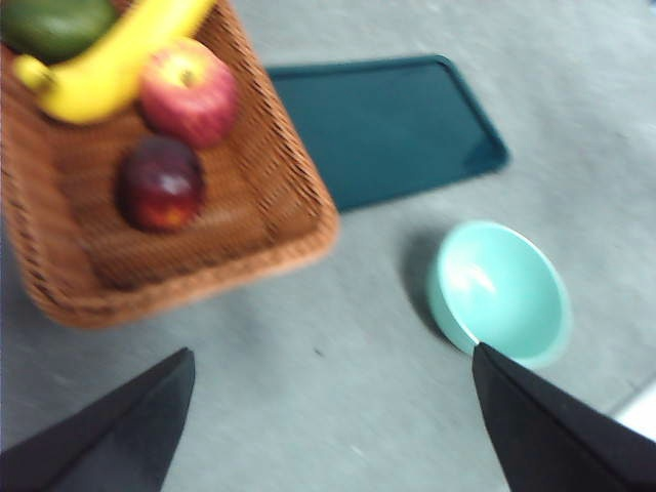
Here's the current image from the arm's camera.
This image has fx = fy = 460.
<question>Shift needed to aim at the green fruit, excluding any forward motion (millimetres)? Tell me briefly.</question>
<answer>The move is 203 millimetres left and 105 millimetres up.</answer>
<question>By how much should the gripper move forward to bring its tips level with the red apple (millimetres)? Tell me briefly.</question>
<answer>241 millimetres.</answer>
<question>What's the depth to the wicker basket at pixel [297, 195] (millimetres)? Tell me briefly.</question>
<answer>Maybe 355 millimetres.</answer>
<question>How far forward until the jaws are level with the green fruit (millimetres)? Tell me briefly.</question>
<answer>That'd be 263 millimetres.</answer>
<question>How far must the end effector travel sideways and vertically to aim directly at the red apple (millimetres)? Tell me briefly.</question>
<answer>It needs 104 millimetres left and 57 millimetres up.</answer>
<question>what's the side-to-side gap from the fingers to the wicker basket
[millimetres] Tell me briefly.</question>
<answer>Best guess: 30 millimetres left.</answer>
